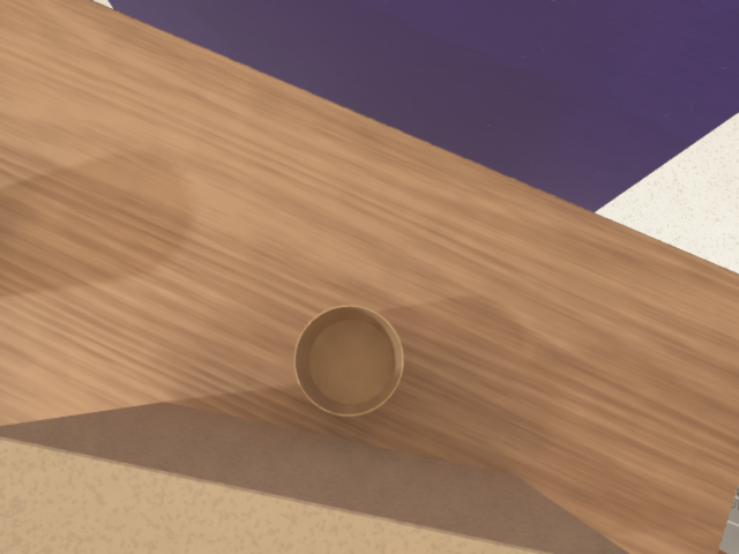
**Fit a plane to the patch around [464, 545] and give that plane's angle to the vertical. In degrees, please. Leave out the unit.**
90

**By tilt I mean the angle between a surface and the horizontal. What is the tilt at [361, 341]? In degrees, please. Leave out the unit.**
0

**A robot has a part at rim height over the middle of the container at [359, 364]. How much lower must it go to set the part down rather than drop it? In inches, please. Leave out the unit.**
2

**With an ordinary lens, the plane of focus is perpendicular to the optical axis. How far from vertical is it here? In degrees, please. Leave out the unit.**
80

